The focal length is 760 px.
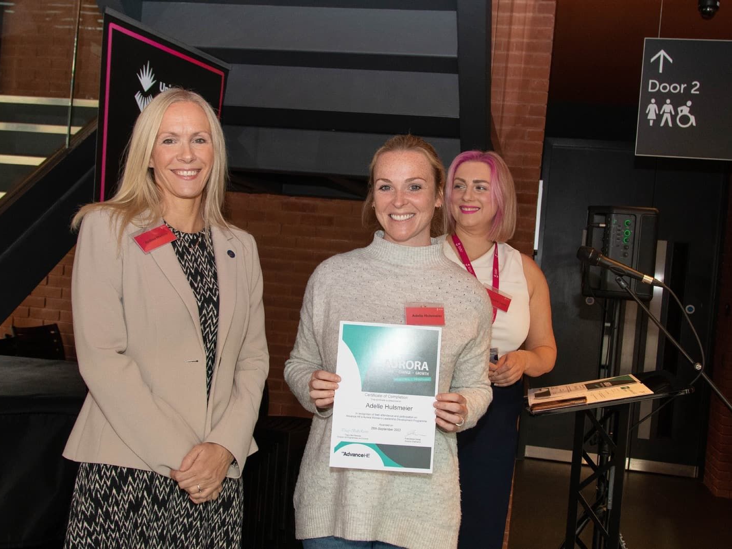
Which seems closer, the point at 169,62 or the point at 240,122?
the point at 169,62

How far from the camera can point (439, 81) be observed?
3258 mm

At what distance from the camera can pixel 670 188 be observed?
279 inches

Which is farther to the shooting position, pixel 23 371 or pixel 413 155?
pixel 23 371

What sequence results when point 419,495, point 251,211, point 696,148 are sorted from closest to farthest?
point 419,495 < point 696,148 < point 251,211

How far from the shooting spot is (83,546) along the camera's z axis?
5.85 feet

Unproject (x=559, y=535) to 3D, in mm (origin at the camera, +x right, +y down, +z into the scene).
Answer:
(1305, 1766, 5133)

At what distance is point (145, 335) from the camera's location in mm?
1828

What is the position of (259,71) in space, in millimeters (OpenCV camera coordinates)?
(-480, -915, 3403)

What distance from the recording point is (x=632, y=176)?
7.17 meters

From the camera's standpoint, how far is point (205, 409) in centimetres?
187

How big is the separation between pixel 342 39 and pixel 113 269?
1.71 meters

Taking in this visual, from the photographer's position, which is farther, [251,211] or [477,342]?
[251,211]

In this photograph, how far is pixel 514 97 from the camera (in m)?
4.42

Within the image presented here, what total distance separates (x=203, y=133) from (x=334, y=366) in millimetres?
722

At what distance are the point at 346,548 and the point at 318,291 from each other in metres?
0.59

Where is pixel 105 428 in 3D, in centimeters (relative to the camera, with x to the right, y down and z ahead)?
(-62, 37, 181)

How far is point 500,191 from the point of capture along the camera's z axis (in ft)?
8.69

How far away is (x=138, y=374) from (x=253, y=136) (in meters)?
2.19

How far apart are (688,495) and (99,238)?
605 centimetres

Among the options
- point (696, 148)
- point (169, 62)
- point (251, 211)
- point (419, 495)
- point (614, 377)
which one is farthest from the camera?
point (251, 211)

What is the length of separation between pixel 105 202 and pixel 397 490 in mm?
997

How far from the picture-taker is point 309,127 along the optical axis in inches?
145
